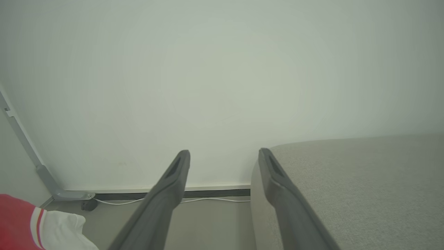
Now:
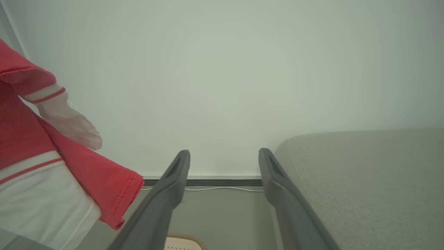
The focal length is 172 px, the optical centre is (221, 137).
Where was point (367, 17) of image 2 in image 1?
[345, 26]
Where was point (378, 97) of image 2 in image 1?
[357, 104]
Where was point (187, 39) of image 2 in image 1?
[164, 46]
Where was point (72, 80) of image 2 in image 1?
[41, 89]
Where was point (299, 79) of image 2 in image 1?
[279, 88]
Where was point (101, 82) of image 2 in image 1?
[72, 91]
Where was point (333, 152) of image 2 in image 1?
[314, 164]
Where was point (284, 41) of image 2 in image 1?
[264, 50]
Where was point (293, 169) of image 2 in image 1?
hidden
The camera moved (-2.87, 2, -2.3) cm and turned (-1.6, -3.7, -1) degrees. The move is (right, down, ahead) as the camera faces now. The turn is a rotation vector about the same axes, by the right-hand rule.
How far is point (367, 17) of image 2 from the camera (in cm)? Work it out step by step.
Match in image 1: (345, 26)
Lens distortion: too large to triangulate
Estimated depth ≈ 48.9 cm
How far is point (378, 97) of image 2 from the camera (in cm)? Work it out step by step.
Match in image 1: (357, 104)
Lens distortion: too large to triangulate
Estimated depth ≈ 59.3 cm
